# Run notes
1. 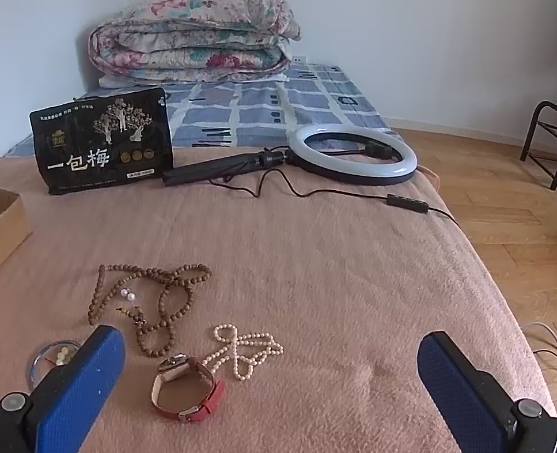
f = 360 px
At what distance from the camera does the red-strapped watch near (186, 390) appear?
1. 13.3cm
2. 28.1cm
2
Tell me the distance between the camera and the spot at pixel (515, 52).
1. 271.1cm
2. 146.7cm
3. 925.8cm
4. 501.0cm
2
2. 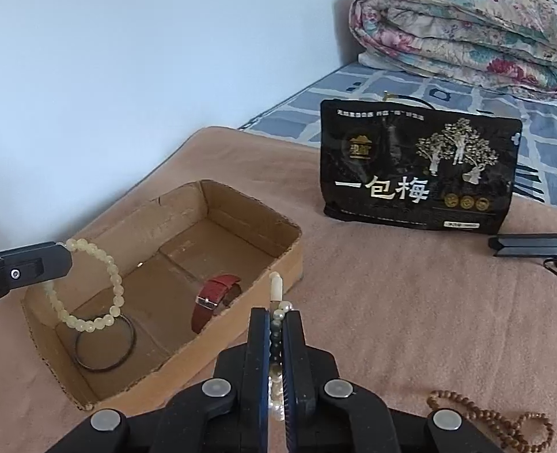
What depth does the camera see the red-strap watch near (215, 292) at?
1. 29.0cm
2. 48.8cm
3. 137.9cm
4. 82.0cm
1
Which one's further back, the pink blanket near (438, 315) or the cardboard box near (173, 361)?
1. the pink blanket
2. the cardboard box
1
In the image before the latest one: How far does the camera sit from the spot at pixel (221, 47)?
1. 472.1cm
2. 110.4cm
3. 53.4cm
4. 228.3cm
2
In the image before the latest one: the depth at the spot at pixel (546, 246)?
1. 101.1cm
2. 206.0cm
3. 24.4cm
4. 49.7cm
1
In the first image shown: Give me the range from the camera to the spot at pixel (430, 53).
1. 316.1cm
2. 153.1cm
2
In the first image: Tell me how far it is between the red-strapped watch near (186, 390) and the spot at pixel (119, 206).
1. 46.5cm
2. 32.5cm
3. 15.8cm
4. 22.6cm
2
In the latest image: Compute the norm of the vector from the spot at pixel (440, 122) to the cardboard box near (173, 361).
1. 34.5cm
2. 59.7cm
1
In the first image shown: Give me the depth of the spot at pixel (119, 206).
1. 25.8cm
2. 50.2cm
2
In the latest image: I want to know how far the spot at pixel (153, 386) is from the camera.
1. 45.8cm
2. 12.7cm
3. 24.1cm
3
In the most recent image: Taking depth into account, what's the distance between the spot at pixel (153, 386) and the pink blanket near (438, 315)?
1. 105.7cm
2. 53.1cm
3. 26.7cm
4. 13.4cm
3
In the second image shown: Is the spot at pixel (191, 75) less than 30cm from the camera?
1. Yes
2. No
2
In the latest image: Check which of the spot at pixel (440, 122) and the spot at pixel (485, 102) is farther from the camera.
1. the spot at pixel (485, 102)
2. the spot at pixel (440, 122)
1
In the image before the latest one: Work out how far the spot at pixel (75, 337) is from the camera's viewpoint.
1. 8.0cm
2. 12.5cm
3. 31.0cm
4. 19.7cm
3
